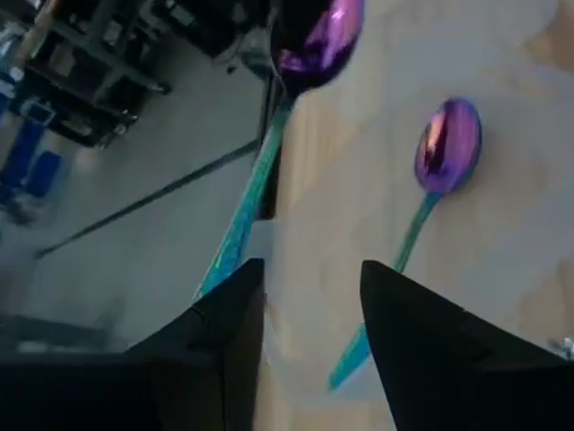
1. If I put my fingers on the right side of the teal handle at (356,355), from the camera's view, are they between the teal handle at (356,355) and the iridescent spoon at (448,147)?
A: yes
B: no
A
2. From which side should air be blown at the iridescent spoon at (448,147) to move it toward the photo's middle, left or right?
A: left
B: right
B
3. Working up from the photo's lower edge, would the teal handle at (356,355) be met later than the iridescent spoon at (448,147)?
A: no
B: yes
A
